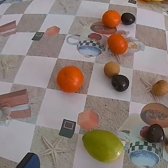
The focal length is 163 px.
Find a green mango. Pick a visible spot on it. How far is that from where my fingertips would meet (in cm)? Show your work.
Where the fingertips would meet: pixel (105, 148), depth ~ 13.1 cm
Green mango: pixel (102, 145), depth ~ 19.1 cm
Ahead = object depth - fingertip depth = 19.1 - 13.1 = 6.0 cm
Right of the fingertips ~ -0.4 cm
Down from the fingertips ~ 1.3 cm
Total distance = sqrt(ahead**2 + right**2 + down**2) = sqrt(6.0**2 + (-0.4)**2 + 1.3**2) = 6.2 cm
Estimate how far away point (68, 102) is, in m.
0.242
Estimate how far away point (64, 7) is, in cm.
32.5
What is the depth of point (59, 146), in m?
0.216
